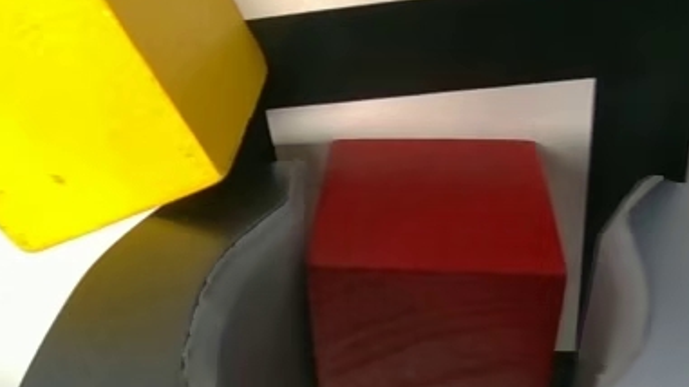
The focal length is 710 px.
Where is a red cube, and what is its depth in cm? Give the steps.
Pixel: (434, 281)
Endpoints: (308, 287), (565, 287)
Size in the image = 565 − 308 = 257 px
Actual size ≈ 3.9 cm
Depth = focal length × actual size / size in the image = 710 × 3.9 / 257 = 10.8 cm
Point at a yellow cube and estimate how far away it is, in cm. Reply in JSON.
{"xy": [62, 62], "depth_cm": 9.6}
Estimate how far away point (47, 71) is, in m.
0.10
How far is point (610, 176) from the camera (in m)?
0.14
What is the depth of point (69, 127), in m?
0.10
